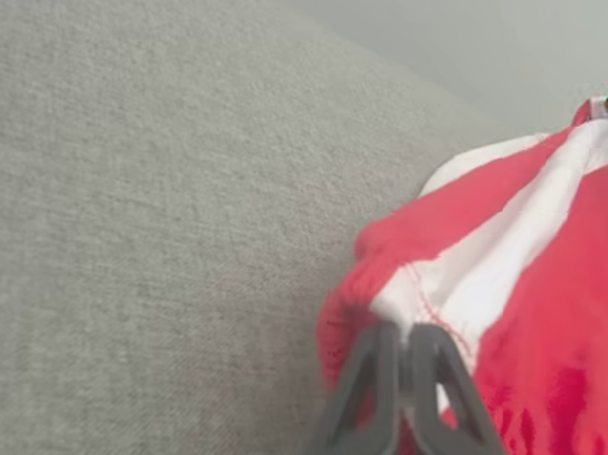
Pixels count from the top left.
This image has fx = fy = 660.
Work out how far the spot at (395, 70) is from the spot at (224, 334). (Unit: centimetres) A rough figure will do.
21cm
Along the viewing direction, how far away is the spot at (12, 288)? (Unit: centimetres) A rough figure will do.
13cm
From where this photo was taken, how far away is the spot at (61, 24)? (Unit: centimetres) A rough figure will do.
19cm
